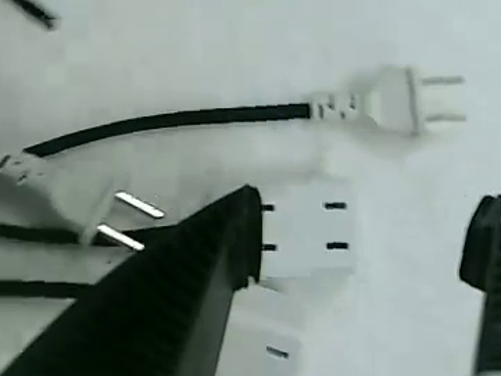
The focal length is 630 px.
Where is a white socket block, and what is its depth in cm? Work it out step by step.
Pixel: (310, 232)
Edges: (306, 181), (307, 278)
Size in the image = √((307 − 306)² + (278 − 181)²) = 97 px
True size ≈ 3.0 cm
Distance from the camera = focal length × true size / size in the image = 630 × 3.0 / 97 = 19.5 cm
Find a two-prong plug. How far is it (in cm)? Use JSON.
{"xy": [400, 101], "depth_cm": 21.4}
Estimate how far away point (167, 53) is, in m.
0.222
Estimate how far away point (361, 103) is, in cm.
21.5
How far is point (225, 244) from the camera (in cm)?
11.6
